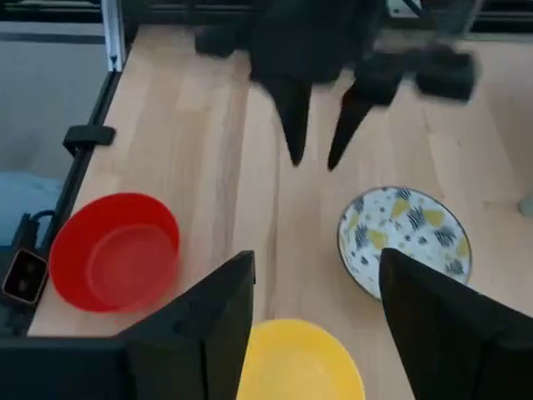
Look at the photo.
Is the red bowl near (113,261) on the gripper's right or left side? left
Is the gripper going to be short of the yellow bowl near (298,365) even after moving 20 centimetres in the direction it points? (yes/no) No
would 46 centimetres of forward travel leave the gripper short of the patterned bowl near (394,218)
(yes/no) No
Should the arm shift up or down, in the image from its camera, to be aimed at the yellow bowl near (298,365)? down
Given the gripper's current pointing direction, how far ahead of the fingertips is the red bowl near (113,261) in centimetres? Number only. 23.0
